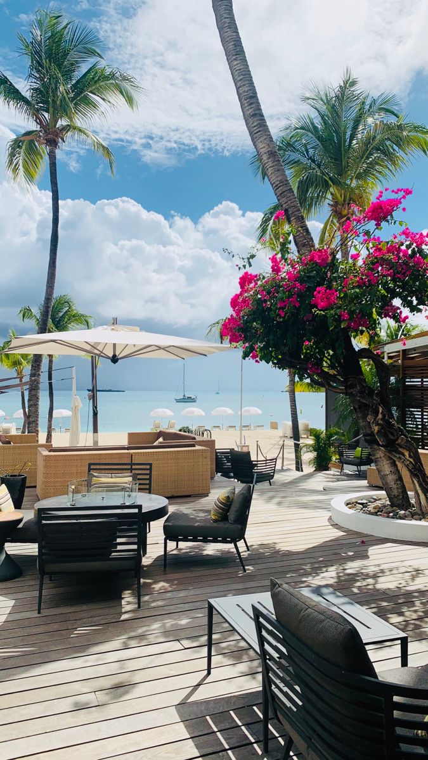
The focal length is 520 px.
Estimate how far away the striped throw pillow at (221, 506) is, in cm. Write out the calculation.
Edge pixels: (228, 488), (216, 521)
Real size ≈ 34.1 cm
Size in the image = √((228 − 216)² + (521 − 488)²) = 35 px
Depth = focal length × real size ÷ size in the image = 520 × 34.1 ÷ 35 = 506.6 cm
